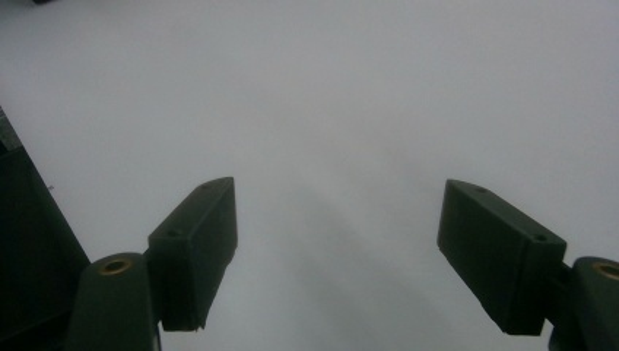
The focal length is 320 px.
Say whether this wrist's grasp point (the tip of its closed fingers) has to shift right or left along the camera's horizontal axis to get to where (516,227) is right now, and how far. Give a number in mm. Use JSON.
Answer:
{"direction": "right", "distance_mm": 38}

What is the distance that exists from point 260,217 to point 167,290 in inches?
4.79

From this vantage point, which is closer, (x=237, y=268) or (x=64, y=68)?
(x=237, y=268)

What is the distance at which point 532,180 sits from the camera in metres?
0.201

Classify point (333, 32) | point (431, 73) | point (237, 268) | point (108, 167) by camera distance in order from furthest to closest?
point (333, 32) → point (431, 73) → point (108, 167) → point (237, 268)

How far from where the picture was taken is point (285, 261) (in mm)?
178

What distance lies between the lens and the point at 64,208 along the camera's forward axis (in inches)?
7.71

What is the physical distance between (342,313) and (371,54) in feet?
0.649

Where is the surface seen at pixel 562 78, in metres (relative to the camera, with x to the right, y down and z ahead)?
(0.197, -0.075, 0.244)

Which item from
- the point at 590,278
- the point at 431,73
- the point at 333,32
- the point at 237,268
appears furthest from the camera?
the point at 333,32

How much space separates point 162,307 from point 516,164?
22.0 centimetres

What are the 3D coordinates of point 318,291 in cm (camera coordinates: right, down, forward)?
(0.5, 6.2, 16.9)

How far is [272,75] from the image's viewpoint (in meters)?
0.249

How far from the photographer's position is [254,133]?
22.1 cm

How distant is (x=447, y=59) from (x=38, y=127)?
0.315m

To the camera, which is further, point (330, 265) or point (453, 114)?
point (453, 114)

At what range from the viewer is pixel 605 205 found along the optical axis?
0.191 m

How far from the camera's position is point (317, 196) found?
0.646 feet

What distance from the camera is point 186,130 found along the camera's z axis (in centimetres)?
22.3

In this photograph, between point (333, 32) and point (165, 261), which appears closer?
point (165, 261)

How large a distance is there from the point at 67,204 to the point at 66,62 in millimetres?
139

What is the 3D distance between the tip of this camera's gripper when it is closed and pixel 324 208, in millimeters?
81

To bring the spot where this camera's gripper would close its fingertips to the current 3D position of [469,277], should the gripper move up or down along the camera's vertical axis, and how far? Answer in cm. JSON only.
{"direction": "down", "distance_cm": 2.1}

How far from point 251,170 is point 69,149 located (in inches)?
5.10

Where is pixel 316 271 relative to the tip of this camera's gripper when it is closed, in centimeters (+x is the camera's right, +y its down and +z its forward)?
(-0.5, 4.6, 6.2)

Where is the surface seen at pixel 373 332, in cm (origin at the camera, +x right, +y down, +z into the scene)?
(3.2, 7.9, 15.9)

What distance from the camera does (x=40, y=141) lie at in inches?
8.73
